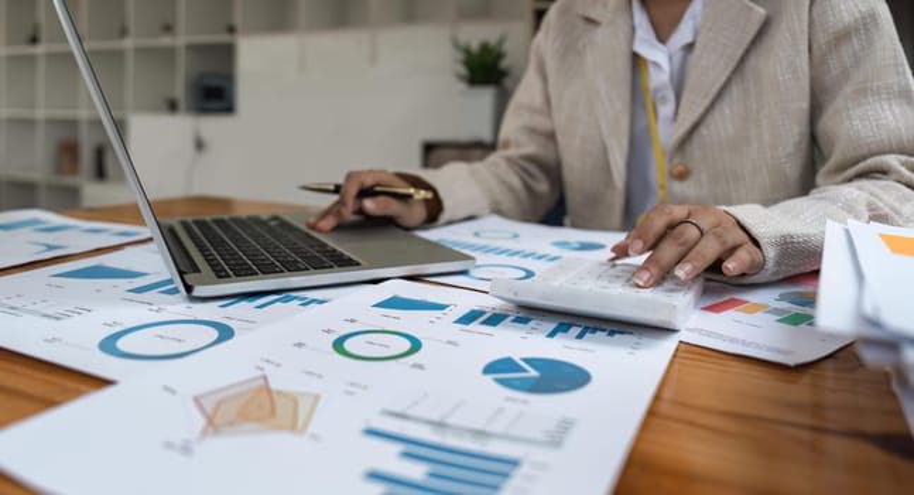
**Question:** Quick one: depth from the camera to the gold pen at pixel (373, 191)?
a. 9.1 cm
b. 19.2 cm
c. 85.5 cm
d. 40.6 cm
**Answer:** c. 85.5 cm

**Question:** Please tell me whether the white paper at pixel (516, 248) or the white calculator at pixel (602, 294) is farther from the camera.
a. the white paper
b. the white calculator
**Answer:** a. the white paper

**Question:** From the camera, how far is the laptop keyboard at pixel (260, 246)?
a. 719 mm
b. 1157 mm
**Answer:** a. 719 mm

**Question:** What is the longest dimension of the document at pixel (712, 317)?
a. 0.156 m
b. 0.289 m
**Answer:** b. 0.289 m

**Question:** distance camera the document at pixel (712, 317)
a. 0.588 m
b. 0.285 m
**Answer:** a. 0.588 m

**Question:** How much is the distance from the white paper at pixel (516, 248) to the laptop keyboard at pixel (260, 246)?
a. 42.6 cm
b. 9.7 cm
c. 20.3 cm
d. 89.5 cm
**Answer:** c. 20.3 cm

